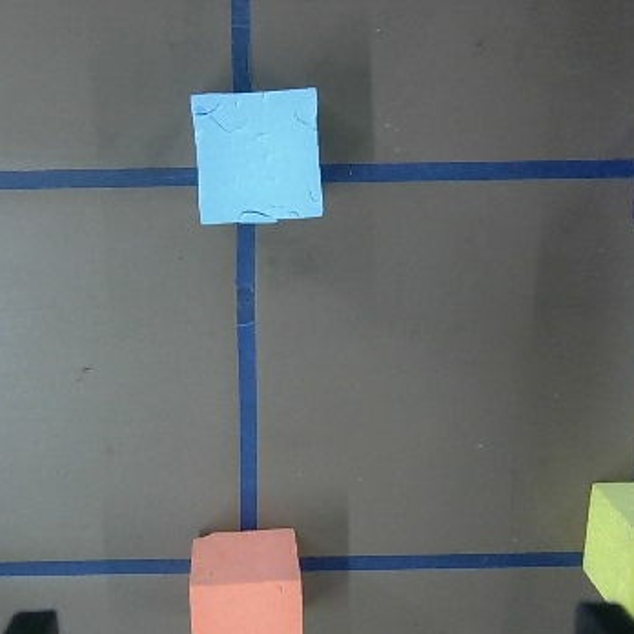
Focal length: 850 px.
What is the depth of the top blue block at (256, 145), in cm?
39.5
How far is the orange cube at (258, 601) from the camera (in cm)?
46.0
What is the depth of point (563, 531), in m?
0.518
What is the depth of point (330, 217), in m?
0.465
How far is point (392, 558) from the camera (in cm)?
52.2
